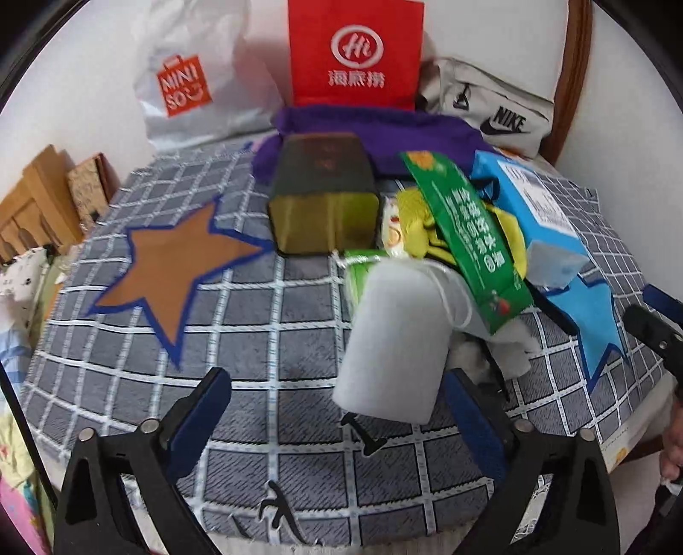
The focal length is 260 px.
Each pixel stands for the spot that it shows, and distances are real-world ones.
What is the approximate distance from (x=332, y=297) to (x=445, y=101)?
18.82 inches

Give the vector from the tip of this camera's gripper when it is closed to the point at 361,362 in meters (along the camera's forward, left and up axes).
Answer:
(0.002, -0.013, 0.001)

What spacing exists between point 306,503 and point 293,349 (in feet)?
0.32

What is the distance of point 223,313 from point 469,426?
169 millimetres

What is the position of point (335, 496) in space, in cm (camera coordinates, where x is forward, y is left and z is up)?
(11.2, 0.1, -10.8)

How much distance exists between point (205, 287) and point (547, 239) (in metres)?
0.28

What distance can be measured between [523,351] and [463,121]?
0.45 meters

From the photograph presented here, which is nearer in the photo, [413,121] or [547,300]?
[547,300]

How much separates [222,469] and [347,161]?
0.23 metres

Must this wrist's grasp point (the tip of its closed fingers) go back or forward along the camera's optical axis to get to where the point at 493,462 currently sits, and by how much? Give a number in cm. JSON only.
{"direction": "back", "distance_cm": 7.1}

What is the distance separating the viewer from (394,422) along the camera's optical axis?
14.2 cm

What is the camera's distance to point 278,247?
0.20 metres

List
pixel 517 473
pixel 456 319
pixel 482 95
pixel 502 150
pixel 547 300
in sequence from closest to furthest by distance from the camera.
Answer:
pixel 517 473 → pixel 456 319 → pixel 547 300 → pixel 482 95 → pixel 502 150

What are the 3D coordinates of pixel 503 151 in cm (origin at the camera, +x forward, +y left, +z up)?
(41.4, -35.5, 31.0)

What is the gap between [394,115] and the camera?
38.2 centimetres

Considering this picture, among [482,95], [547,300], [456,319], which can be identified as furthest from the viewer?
[482,95]

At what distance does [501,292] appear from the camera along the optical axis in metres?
0.14

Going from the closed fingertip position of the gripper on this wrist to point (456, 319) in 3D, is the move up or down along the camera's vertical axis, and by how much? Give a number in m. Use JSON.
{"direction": "up", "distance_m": 0.024}

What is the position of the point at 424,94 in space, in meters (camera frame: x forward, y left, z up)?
(0.378, -0.170, 0.393)

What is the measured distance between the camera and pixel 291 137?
22.6 centimetres

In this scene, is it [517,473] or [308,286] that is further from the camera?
[308,286]

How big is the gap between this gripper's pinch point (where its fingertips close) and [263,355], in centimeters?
5.7

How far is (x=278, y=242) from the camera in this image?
200 mm

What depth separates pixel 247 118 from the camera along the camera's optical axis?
0.34 meters

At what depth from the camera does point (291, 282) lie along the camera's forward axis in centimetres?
19.7

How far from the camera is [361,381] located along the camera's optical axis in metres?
0.13

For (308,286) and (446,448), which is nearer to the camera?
(446,448)
